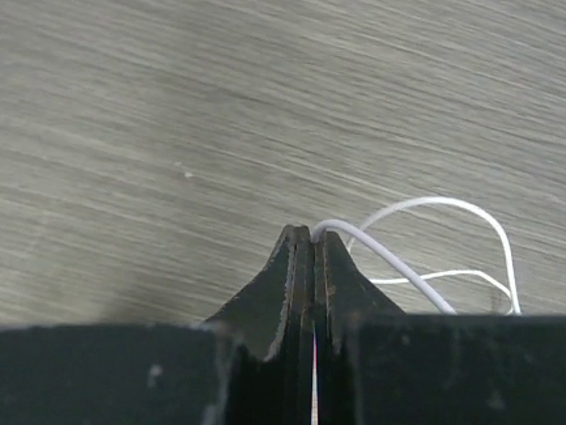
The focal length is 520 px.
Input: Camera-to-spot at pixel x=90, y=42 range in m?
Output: roughly 0.226 m
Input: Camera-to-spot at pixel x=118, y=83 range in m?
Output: roughly 0.229 m
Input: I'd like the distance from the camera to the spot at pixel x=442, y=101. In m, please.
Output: roughly 0.234 m
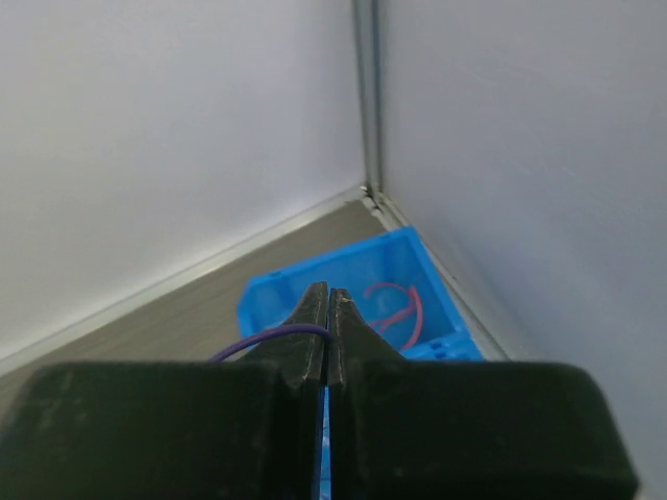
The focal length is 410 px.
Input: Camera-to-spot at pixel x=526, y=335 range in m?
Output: roughly 0.496 m
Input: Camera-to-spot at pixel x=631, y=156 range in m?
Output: roughly 0.267 m
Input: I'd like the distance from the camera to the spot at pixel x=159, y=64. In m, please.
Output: roughly 0.408 m
